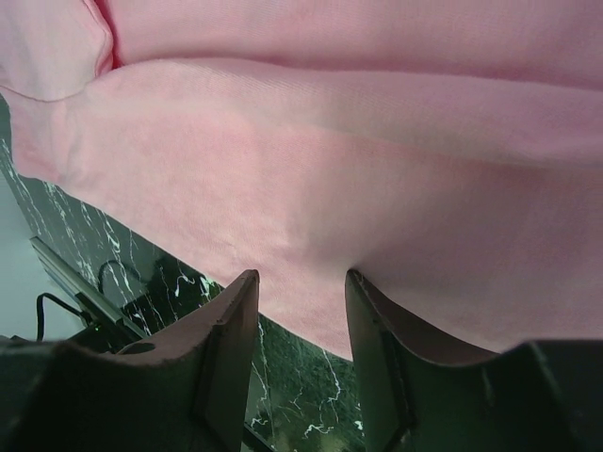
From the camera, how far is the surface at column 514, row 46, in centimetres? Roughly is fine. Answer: roughly 9 centimetres
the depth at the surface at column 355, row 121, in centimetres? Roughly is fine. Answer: roughly 12 centimetres
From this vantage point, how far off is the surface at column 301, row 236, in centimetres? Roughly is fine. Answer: roughly 17 centimetres
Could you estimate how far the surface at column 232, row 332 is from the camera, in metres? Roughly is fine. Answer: roughly 0.10 metres
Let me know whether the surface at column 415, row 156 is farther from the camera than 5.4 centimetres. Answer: yes
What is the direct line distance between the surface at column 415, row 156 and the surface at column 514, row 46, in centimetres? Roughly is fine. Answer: roughly 4 centimetres
